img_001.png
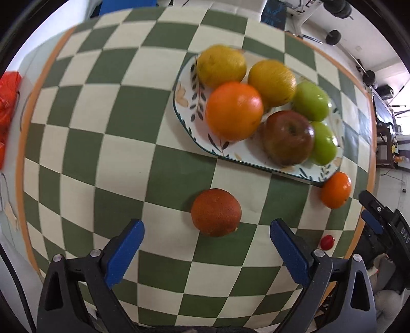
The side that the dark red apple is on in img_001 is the right.
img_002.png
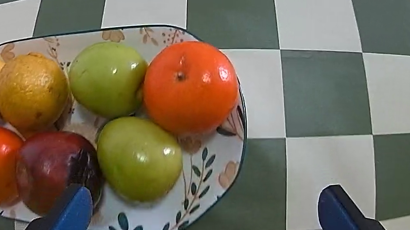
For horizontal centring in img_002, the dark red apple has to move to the right.
